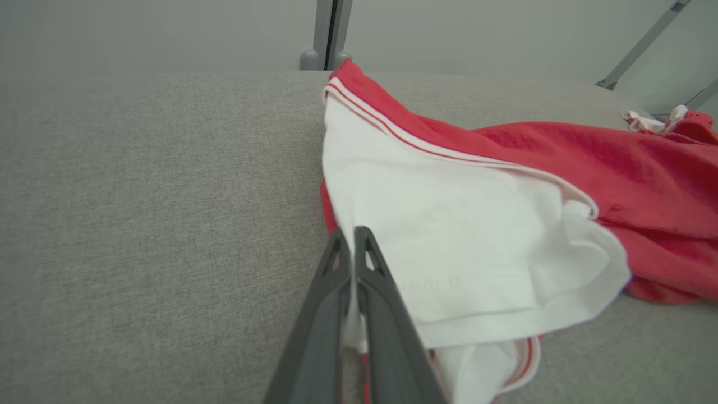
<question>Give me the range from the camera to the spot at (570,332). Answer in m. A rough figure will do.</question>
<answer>0.16</answer>
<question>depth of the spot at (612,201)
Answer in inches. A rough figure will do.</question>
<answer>6</answer>
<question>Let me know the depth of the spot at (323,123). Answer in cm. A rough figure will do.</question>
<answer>23</answer>
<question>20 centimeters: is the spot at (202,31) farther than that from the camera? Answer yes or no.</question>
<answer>yes</answer>
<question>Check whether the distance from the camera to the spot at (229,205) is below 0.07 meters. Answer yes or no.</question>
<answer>no</answer>
